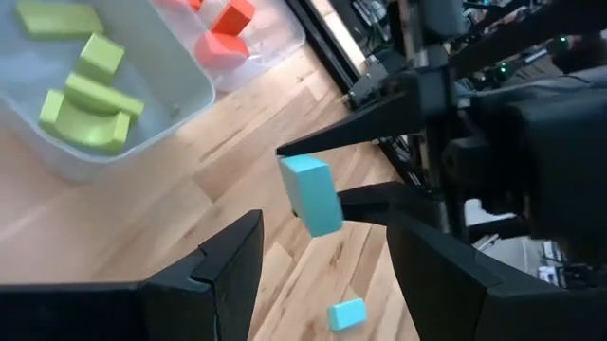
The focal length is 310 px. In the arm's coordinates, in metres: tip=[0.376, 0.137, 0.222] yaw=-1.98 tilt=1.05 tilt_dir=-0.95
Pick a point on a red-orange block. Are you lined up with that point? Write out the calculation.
Red-orange block: at (234, 18)
Where the gripper would land, going straight down: (137, 289)
Offset right in the image ≈ 0.020 m
Offset up in the image ≈ 0.317 m
Image right, in the arm's axes = (cos(yaw), sin(yaw)) = (cos(-1.98), sin(-1.98)) = (-0.398, -0.917)
Image up, in the arm's axes = (-sin(yaw), cos(yaw)) = (0.917, -0.398)
Move = offset right × image right + offset up × image up = 0.020 × (-0.398, -0.917) + 0.317 × (0.917, -0.398) = (0.283, -0.145) m
Goal = tip + move = (0.376, 0.137) + (0.283, -0.145) = (0.659, -0.008) m
Distance to move = √(0.283² + (-0.145)²) = 0.318 m
Lined up (within 0.02 m)? 0.318 ≥ 0.02, so no
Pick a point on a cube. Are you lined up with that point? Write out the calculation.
Cube: at (101, 55)
Where the gripper would land, going straight down: (137, 289)
Offset right in the image ≈ -0.087 m
Offset up in the image ≈ 0.191 m
Image right, in the arm's axes = (cos(yaw), sin(yaw)) = (cos(-1.98), sin(-1.98)) = (-0.398, -0.917)
Image up, in the arm's axes = (-sin(yaw), cos(yaw)) = (0.917, -0.398)
Move = offset right × image right + offset up × image up = -0.087 × (-0.398, -0.917) + 0.191 × (0.917, -0.398) = (0.210, 0.004) m
Goal = tip + move = (0.376, 0.137) + (0.210, 0.004) = (0.586, 0.141) m
Distance to move = √(0.210² + 0.004²) = 0.210 m
Lined up (within 0.02 m)? 0.210 ≥ 0.02, so no
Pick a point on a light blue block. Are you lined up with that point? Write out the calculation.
Light blue block: at (348, 312)
Where the gripper would land, going straight down: (137, 289)
Offset right in the image ≈ 0.263 m
Offset up in the image ≈ -0.007 m
Image right, in the arm's axes = (cos(yaw), sin(yaw)) = (cos(-1.98), sin(-1.98)) = (-0.398, -0.917)
Image up, in the arm's axes = (-sin(yaw), cos(yaw)) = (0.917, -0.398)
Move = offset right × image right + offset up × image up = 0.263 × (-0.398, -0.917) + (-0.007) × (0.917, -0.398) = (-0.111, -0.238) m
Goal = tip + move = (0.376, 0.137) + (-0.111, -0.238) = (0.265, -0.101) m
Distance to move = √((-0.111)² + (-0.238)²) = 0.263 m
Lined up (within 0.02 m)? 0.263 ≥ 0.02, so no
